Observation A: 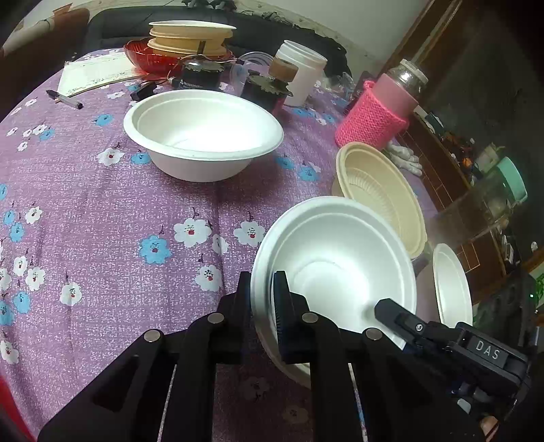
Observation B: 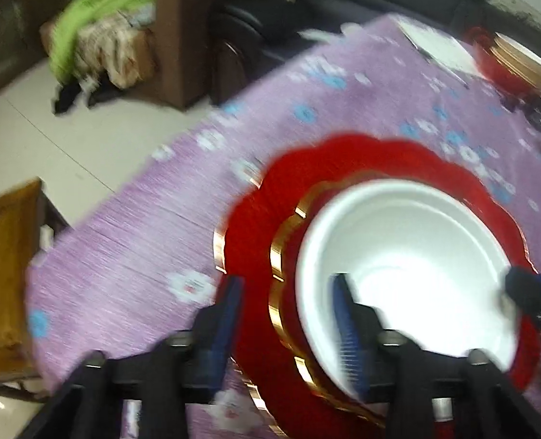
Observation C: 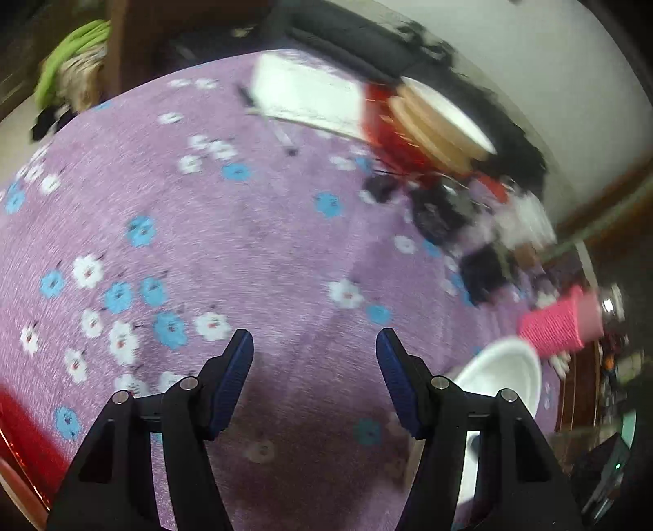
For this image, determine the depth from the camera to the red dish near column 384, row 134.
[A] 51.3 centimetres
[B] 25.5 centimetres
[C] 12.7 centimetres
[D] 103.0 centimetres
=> [B] 25.5 centimetres
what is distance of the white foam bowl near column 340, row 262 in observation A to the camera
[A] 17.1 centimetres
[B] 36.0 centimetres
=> [A] 17.1 centimetres
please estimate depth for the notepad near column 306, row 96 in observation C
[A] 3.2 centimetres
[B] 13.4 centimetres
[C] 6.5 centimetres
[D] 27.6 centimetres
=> [D] 27.6 centimetres
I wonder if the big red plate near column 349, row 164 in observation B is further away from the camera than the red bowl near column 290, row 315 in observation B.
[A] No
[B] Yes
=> [B] Yes
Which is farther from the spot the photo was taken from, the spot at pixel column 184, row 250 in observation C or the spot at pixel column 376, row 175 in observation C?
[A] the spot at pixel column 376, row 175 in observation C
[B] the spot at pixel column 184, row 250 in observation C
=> [A] the spot at pixel column 376, row 175 in observation C
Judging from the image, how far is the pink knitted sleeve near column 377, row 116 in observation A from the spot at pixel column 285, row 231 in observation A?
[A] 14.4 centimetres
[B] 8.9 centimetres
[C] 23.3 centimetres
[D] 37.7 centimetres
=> [C] 23.3 centimetres
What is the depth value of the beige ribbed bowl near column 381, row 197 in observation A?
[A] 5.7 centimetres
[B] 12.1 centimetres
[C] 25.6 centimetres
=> [C] 25.6 centimetres
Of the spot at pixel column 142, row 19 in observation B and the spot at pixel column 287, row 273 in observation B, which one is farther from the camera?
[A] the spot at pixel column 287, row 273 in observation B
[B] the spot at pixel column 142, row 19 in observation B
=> [B] the spot at pixel column 142, row 19 in observation B
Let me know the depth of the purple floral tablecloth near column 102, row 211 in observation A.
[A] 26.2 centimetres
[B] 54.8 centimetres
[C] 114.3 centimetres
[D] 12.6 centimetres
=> [D] 12.6 centimetres
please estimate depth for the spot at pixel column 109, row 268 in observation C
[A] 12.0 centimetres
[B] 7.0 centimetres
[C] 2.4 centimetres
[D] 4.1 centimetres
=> [A] 12.0 centimetres
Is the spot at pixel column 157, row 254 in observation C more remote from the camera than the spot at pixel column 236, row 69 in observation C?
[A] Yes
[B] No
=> [B] No
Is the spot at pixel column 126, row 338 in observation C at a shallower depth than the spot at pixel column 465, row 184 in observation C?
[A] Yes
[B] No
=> [A] Yes
